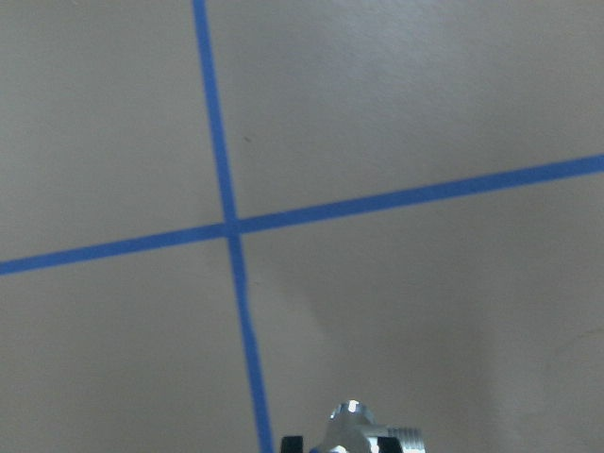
The point at (395, 108) is at a depth of 11 in.
The depth at the point at (199, 249) is 12 in.
The point at (329, 260) has a depth from the camera of 11 in.
The camera is separated from the point at (225, 157) by 12 in.
